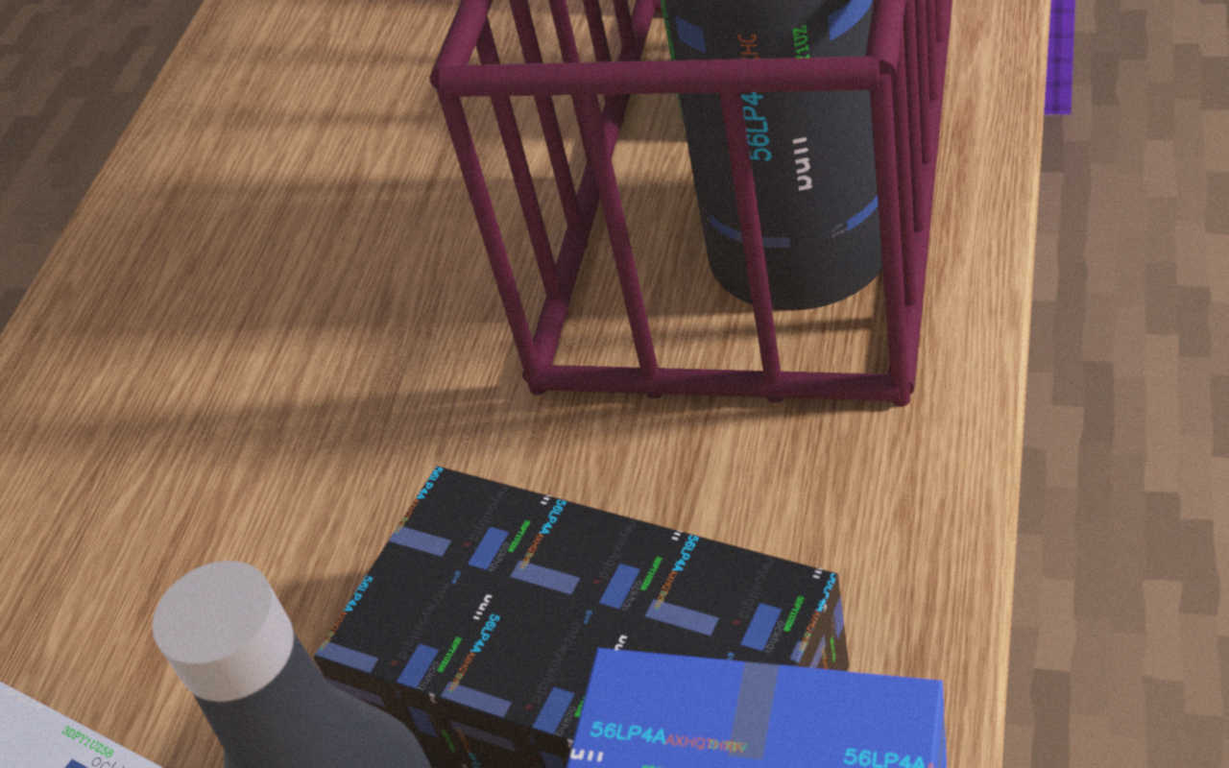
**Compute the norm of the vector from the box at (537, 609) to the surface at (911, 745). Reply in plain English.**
The segment joining the box at (537, 609) and the surface at (911, 745) has a length of 0.197 m.

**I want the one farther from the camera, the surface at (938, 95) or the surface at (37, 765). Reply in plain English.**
Between the surface at (938, 95) and the surface at (37, 765), the more distant from the lens is the surface at (938, 95).

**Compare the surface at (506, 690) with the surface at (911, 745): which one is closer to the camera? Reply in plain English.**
Of the surface at (506, 690) and the surface at (911, 745), the camera is closer to the surface at (911, 745).

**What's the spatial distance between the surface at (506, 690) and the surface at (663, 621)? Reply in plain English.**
Measured in 3D, the distance from the surface at (506, 690) to the surface at (663, 621) is 0.060 m.

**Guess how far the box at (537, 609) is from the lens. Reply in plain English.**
The camera is separated from the box at (537, 609) by 0.595 m.

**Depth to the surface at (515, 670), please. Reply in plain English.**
The distance from the camera to the surface at (515, 670) is 0.579 m.

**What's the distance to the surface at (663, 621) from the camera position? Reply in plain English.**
Measured from the camera, the surface at (663, 621) is 0.582 m away.

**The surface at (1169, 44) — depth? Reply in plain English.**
From the viewpoint of this photo, the surface at (1169, 44) is 1.799 m away.

